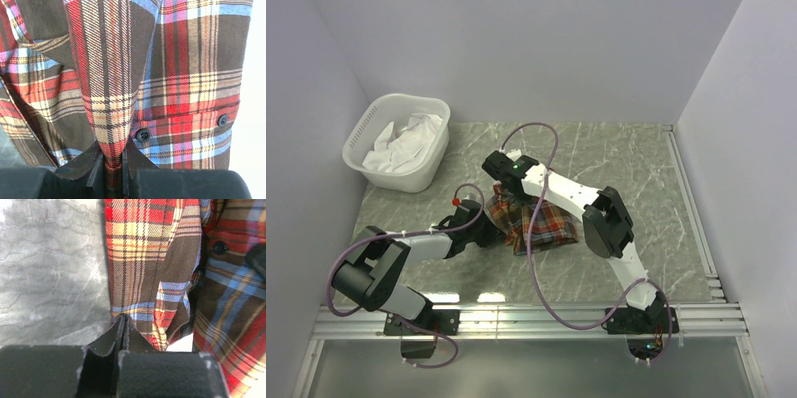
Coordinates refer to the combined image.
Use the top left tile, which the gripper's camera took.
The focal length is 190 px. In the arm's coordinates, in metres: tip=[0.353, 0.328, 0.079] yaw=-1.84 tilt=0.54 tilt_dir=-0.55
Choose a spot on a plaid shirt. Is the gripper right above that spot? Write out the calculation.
Plaid shirt: at (109, 85)
Spot straight below the gripper: (116, 136)
Offset right in the picture ≈ -0.008 m
Offset up in the picture ≈ 0.051 m
Picture right, in the arm's axes = (cos(yaw), sin(yaw)) = (cos(-1.84), sin(-1.84)) = (-0.266, -0.964)
Picture up, in the arm's axes = (-sin(yaw), cos(yaw)) = (0.964, -0.266)
Move = offset right · picture right + offset up · picture up = -0.008 · (-0.266, -0.964) + 0.051 · (0.964, -0.266) = (0.051, -0.006) m
New position = tip + move = (0.353, 0.328) + (0.051, -0.006) = (0.404, 0.322) m
Length of the move = √(0.051² + (-0.006)²) = 0.051 m
Lined up (within 0.02 m)? 0.051 ≥ 0.02, so no
